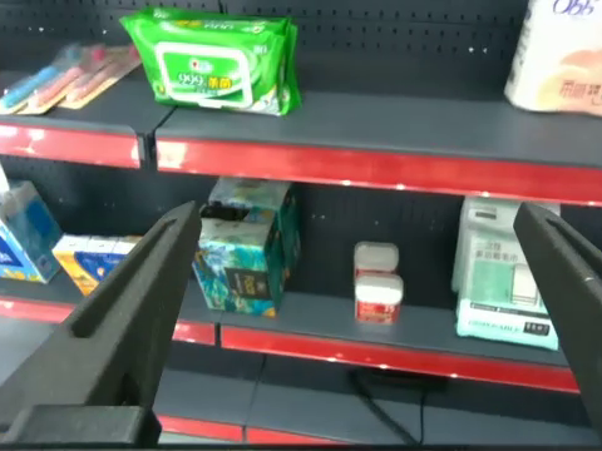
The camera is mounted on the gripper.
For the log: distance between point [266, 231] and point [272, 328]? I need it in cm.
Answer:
20.9
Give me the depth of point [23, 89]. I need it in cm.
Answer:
62.6
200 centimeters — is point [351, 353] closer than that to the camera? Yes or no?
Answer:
yes
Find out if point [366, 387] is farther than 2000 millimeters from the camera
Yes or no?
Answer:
no
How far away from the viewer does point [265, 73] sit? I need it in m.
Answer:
0.496
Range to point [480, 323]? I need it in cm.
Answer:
71.1
